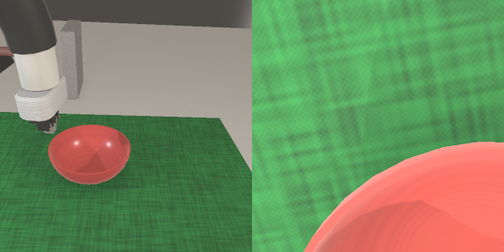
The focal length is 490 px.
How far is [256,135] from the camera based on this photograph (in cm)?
23.3

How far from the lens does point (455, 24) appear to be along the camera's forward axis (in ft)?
0.691

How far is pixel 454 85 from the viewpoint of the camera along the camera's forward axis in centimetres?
21.9

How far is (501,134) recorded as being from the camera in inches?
8.81

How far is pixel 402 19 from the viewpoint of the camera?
0.695 feet

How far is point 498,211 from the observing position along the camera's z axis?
0.759ft

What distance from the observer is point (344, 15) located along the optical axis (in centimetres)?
21.3

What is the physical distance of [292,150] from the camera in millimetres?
234
